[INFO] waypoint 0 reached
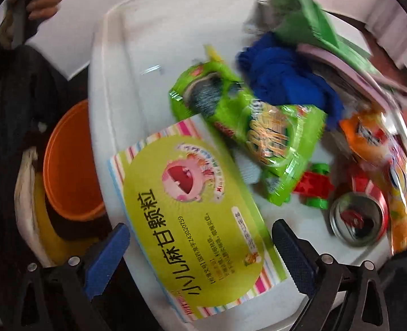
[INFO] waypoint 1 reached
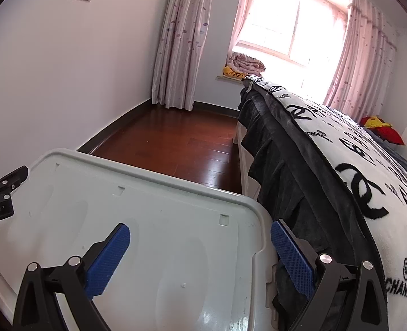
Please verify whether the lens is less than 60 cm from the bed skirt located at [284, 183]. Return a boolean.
true
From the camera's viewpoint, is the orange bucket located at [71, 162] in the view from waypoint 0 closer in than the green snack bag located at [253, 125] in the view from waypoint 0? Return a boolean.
false
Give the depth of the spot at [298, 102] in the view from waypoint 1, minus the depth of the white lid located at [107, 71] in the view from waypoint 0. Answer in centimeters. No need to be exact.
26 cm
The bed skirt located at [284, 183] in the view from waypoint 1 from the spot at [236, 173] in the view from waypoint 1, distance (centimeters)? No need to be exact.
79 cm
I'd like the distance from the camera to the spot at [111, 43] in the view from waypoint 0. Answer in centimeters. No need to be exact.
20 cm
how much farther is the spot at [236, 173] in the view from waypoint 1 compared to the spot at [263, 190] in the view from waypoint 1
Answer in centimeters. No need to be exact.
71 cm
